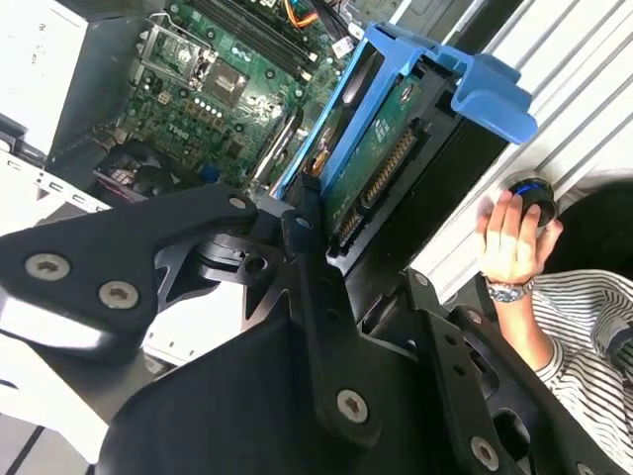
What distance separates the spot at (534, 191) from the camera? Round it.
0.49 metres.
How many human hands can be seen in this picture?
There is one human hand in view.
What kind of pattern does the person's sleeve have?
The sleeve has thin dark stripes on a white background.
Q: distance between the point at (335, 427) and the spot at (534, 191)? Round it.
0.52 metres.
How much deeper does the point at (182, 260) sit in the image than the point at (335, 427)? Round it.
0.04 metres.
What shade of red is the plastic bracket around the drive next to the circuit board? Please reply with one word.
Blue
